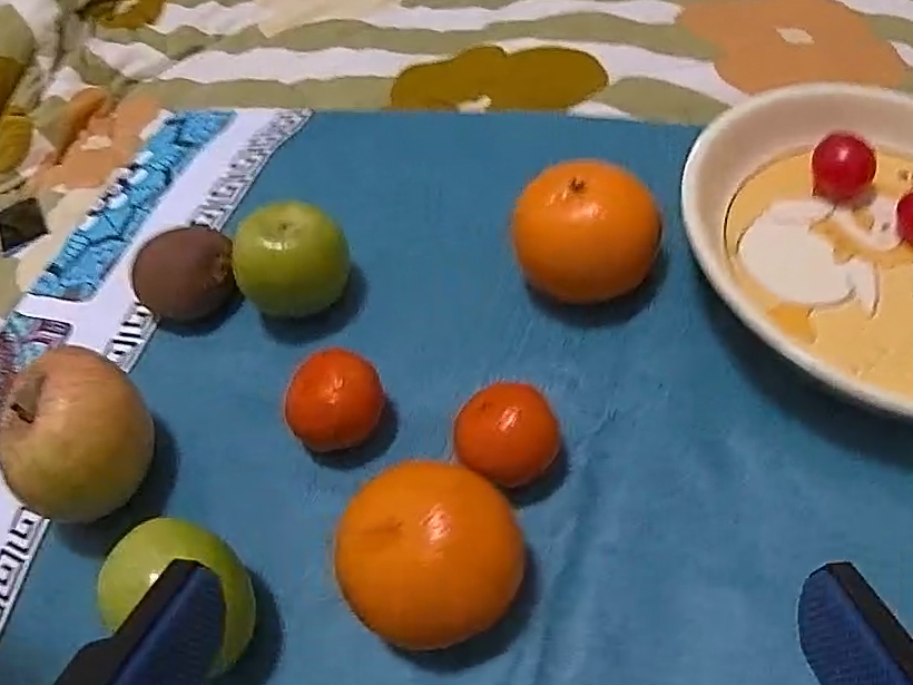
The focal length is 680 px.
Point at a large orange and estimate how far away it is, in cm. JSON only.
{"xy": [428, 548], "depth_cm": 18.3}
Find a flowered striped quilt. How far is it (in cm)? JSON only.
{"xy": [626, 10], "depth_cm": 77.6}
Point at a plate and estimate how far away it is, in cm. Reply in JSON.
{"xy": [781, 126], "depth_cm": 30.1}
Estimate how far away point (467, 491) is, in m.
0.194
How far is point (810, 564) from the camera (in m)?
0.205
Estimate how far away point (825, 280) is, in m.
0.265
